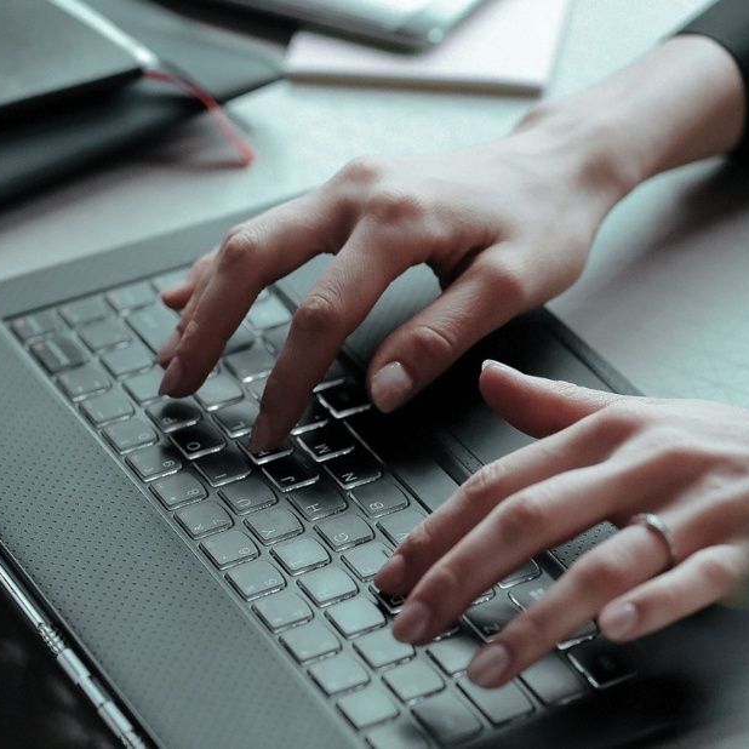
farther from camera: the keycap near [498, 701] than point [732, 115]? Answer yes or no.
No.
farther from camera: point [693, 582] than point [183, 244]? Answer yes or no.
No.
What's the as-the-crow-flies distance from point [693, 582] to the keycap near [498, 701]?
0.045m.
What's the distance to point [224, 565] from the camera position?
0.422m.
